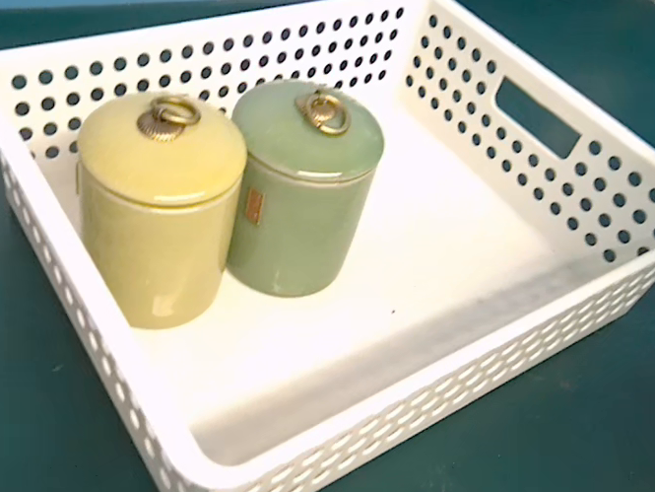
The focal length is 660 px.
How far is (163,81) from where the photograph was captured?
0.406 m

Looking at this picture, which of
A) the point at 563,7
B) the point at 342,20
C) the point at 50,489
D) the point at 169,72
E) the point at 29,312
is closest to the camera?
the point at 50,489

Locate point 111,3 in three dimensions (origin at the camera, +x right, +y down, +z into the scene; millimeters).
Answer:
(-182, -187, 538)

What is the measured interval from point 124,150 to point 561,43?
1.637 ft

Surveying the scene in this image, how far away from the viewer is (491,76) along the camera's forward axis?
0.470 metres

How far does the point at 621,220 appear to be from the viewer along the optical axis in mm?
428

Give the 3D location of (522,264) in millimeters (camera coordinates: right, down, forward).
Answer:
(118, 13, 431)

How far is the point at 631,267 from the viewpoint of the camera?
337 mm

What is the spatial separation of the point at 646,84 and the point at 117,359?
0.570 m

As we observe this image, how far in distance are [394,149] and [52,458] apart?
301 mm

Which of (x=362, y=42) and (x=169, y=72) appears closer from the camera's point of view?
(x=169, y=72)

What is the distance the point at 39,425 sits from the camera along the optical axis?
0.279 m

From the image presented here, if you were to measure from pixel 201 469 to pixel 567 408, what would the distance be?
23.2 centimetres

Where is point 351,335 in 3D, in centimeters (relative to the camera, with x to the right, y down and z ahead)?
(1.0, 4.6, 35.8)

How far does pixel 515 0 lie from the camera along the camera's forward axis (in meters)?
0.693

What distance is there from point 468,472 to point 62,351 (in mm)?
202

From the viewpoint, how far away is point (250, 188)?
32.5cm

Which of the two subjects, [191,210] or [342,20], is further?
[342,20]

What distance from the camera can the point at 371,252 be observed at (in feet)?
1.322

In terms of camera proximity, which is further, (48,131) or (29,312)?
(48,131)

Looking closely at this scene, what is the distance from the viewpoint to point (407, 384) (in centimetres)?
25.2

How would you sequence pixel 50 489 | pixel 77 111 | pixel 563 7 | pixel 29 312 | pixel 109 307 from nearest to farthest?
pixel 109 307
pixel 50 489
pixel 29 312
pixel 77 111
pixel 563 7

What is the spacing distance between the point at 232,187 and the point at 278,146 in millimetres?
33
